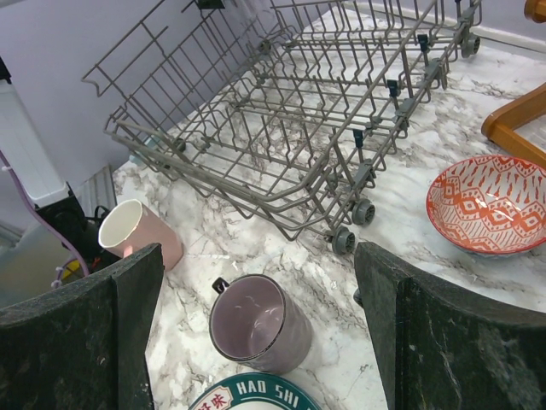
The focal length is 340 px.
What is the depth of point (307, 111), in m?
0.635
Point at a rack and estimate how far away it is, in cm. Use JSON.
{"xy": [311, 87], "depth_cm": 67.7}
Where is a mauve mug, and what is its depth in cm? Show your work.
Pixel: (260, 330)
Edges: (210, 319), (311, 328)
Apparent size = sqrt((311 - 210)^2 + (328 - 319)^2) = 101 px
Real size ≈ 11.4 cm
Distance = focal length * real size / apparent size = 340 * 11.4 / 101 = 38.4 cm
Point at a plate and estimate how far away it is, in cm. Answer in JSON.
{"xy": [247, 390], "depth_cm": 36.0}
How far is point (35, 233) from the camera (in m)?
0.826
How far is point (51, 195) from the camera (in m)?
0.544
